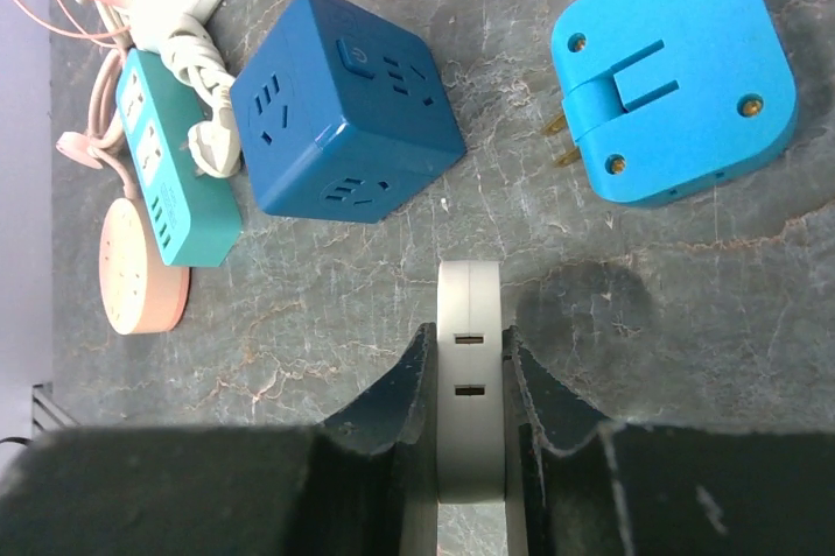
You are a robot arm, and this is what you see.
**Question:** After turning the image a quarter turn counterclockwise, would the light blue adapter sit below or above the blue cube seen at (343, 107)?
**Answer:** above

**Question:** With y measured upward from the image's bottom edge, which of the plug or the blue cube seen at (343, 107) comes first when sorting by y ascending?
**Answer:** the plug

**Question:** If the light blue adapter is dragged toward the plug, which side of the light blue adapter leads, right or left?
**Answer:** left

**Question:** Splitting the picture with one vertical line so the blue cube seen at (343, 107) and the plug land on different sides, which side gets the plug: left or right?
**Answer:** right

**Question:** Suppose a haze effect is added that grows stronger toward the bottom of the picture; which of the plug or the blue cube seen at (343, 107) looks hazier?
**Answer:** the plug

